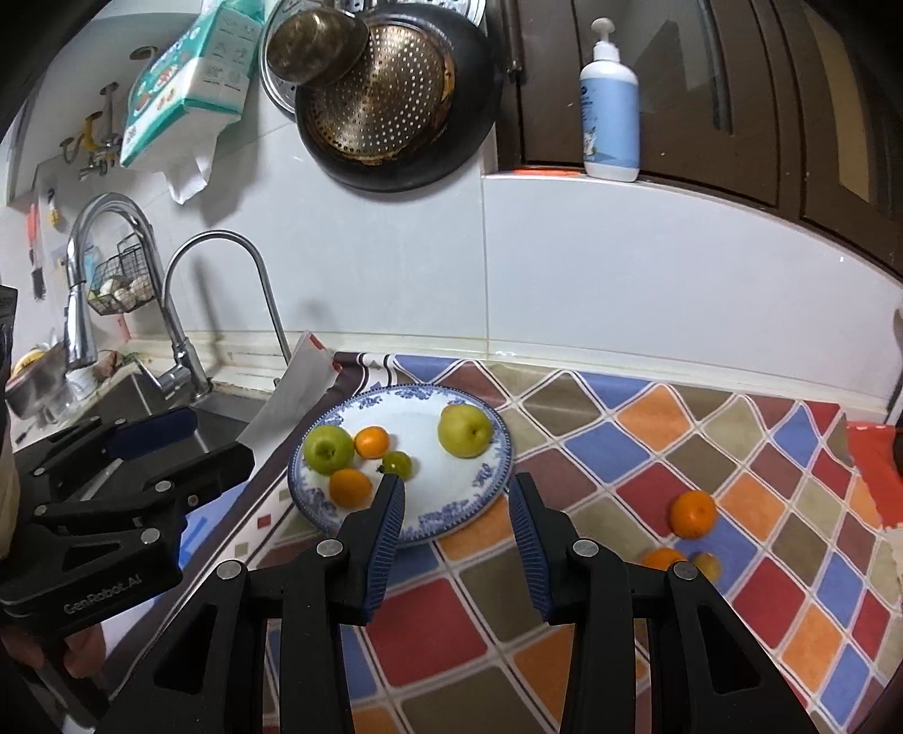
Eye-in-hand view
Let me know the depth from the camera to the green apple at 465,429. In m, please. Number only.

0.308

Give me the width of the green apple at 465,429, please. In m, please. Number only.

0.050

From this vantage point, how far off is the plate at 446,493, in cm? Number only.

29.3

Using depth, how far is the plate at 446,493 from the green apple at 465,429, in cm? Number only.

5.9

